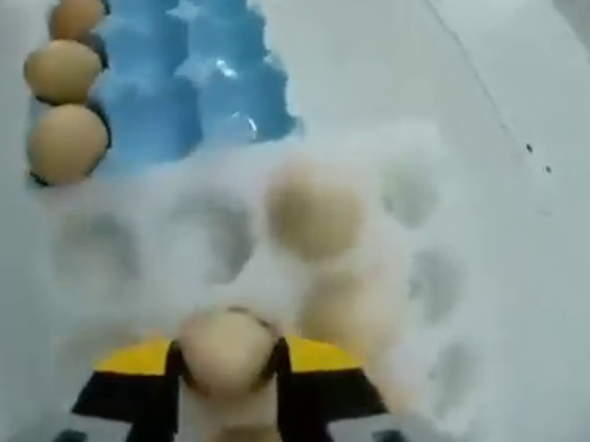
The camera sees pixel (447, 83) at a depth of 231 millimetres.
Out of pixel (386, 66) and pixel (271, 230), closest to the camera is pixel (271, 230).
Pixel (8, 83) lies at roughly 149 millimetres from the camera.
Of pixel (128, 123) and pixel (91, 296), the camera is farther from pixel (128, 123).
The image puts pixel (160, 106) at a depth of 149 millimetres.
